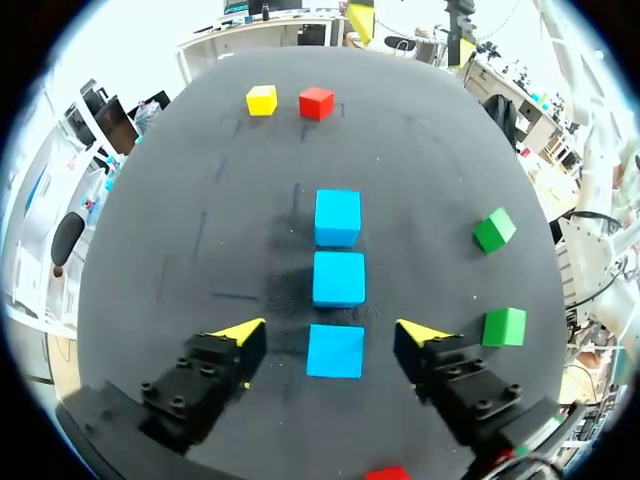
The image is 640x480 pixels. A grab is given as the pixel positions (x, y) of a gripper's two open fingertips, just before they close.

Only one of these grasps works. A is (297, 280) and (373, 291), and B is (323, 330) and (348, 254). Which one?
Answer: A

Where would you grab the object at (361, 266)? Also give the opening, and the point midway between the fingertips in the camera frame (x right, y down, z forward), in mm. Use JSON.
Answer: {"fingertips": [[298, 283], [373, 285]], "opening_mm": 52, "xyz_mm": [5, 28, 143]}

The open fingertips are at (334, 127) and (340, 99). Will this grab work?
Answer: No

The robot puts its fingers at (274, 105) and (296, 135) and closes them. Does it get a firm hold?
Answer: No

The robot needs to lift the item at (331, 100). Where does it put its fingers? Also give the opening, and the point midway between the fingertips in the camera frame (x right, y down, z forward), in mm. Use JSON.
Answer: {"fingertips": [[292, 102], [339, 121]], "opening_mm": 76, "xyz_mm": [-19, -164, 220]}

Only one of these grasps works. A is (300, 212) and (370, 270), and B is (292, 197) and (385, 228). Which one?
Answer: B

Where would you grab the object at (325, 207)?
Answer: [[301, 222], [368, 228]]

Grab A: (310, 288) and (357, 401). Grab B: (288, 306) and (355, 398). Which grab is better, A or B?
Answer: B

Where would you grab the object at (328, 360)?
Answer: [[292, 343], [372, 349]]

